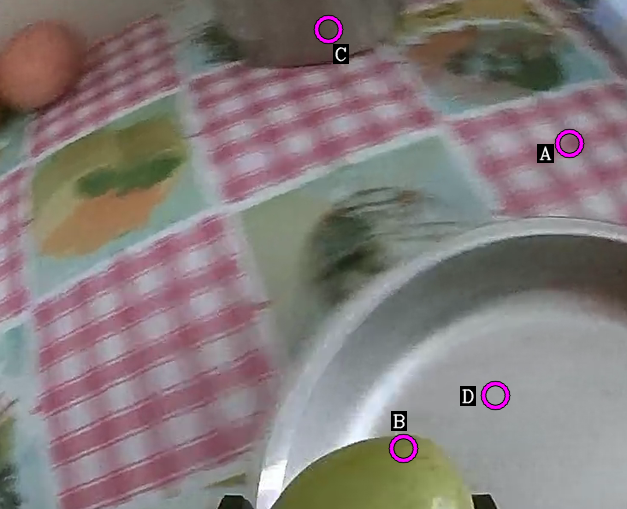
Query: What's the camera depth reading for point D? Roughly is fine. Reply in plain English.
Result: That's 0.20 meters.
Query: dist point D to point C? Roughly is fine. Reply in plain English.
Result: My estimate is 0.23 meters.
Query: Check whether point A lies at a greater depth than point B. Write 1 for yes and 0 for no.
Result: 1
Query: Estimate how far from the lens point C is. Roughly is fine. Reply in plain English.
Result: Point C sits about 0.30 meters away.
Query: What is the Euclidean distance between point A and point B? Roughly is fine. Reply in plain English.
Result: Estimated: 0.22 meters.
